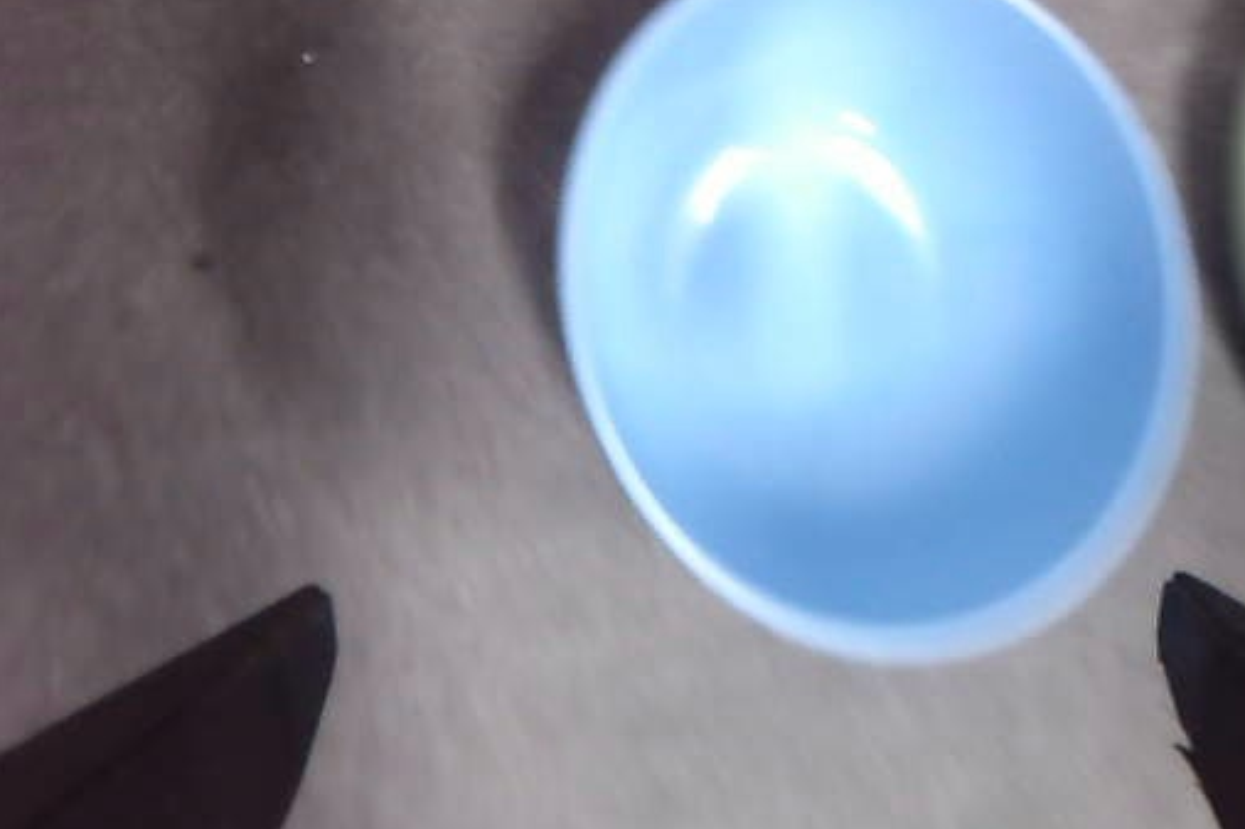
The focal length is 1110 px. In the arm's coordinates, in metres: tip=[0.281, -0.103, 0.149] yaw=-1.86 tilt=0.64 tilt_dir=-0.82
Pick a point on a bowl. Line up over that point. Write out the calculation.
Bowl: at (877, 311)
Where the gripper would land: (550, 584)
Gap right in the image: about 0.073 m
Gap up in the image: about 0.062 m
Image right, in the arm's axes = (cos(yaw), sin(yaw)) = (cos(-1.86), sin(-1.86)) = (-0.285, -0.958)
Image up, in the arm's axes = (-sin(yaw), cos(yaw)) = (0.958, -0.285)
Move = gap right * image right + gap up * image up = 0.073 * (-0.285, -0.958) + 0.062 * (0.958, -0.285) = (0.039, -0.088) m
Goal = tip + move = (0.281, -0.103) + (0.039, -0.088) = (0.320, -0.191) m
Distance to move = sqrt(0.039^2 + (-0.088)^2) = 0.096 m
Lined up before moving (within 0.02 m)? 0.096 >= 0.02, so no
